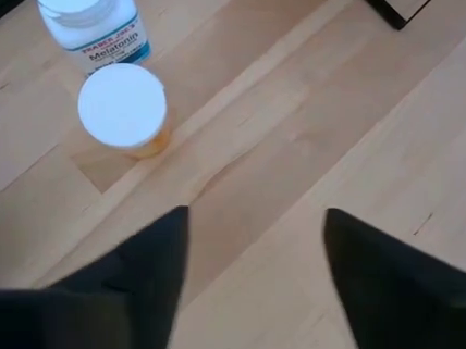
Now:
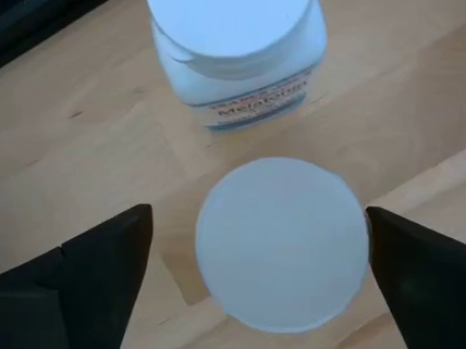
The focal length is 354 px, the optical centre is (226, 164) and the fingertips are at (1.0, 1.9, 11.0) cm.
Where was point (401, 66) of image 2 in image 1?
[206, 24]
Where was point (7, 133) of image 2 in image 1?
out of view
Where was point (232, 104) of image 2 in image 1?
[95, 49]
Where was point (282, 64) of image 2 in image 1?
[110, 16]
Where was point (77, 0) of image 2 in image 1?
out of view
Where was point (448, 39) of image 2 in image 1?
[231, 4]
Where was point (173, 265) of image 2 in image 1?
[87, 171]
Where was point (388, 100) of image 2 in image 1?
[201, 45]
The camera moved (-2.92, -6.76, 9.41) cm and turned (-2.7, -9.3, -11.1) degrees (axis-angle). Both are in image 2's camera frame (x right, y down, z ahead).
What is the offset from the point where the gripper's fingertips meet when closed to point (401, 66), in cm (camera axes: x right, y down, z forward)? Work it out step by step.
In image 1: (206, 24)
Lens distortion: small
Without the rotation = (206, 24) rotated by (2.7, 9.3, 11.1) degrees = (293, 7)
Disparity in x = 293 - 401 = -108 px
Pixels from centre = 293 - 226 = 67 px
Depth = (focal length * move right - pixels from centre * move ahead) / disparity = (354 * (-2.92) - 67 * 9.41) / (-108) = (-1033.68 - 630.47) / (-108) = -1664.15 / (-108) = 15.4 cm
Right of the camera = (x - centre x) * depth / focal length = (401 - 226) * 15.4 / 354 = 7.6 cm
Down from the camera = (y - centre y) * depth / focal length = (66 - 164) * 15.4 / 354 = -4.3 cm
From the fingertips = (right, down, depth) - fingertips = (7.6, -4.3, 15.4) - (1.0, 1.9, 11.0) = (6.6, -6.2, 4.4) cm
Between the fingers? no
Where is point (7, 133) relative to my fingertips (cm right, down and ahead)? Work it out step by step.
In image 1: out of view, so can't triangulate
Depth by eye ≈ 17.0 cm
Right of the camera ≈ -10.7 cm
Down from the camera ≈ -1.5 cm
From the fingertips = (right, down, depth) - fingertips = (-10.7, -1.5, 17.0) - (1.0, 1.9, 11.0) = (-11.7, -3.4, 6.0) cm
Between the fingers? no
